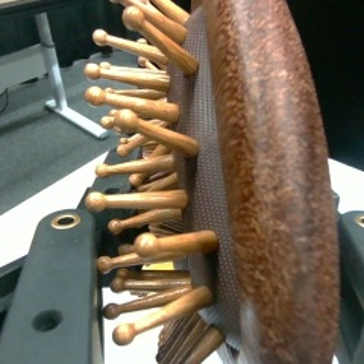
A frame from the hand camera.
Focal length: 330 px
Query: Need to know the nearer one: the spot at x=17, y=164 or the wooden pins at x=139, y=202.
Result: The wooden pins at x=139, y=202
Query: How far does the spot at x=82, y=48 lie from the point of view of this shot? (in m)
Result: 2.240m
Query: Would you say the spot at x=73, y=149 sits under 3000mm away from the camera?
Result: Yes
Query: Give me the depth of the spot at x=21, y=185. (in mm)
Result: 1451mm
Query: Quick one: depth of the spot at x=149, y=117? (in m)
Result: 0.087m
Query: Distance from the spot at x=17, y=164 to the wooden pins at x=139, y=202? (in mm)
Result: 1672mm
